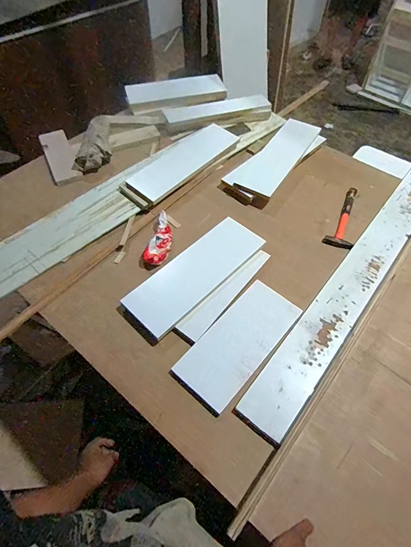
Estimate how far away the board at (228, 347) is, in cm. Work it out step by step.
Edges: (283, 297), (193, 394)
Actual span: about 35.3 cm
Span in the image = sqrt((283 - 193)^2 + (394 - 297)^2) = 132 px
Focal length: about 330 px
Distance from the camera = focal length * actual span / span in the image = 330 * 35.3 / 132 = 88.2 cm
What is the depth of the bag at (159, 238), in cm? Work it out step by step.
Edges: (166, 214), (145, 265)
Actual span: about 17.9 cm
Span in the image = sqrt((166 - 145)^2 + (265 - 214)^2) = 55 px
Distance from the camera = focal length * actual span / span in the image = 330 * 17.9 / 55 = 107.4 cm
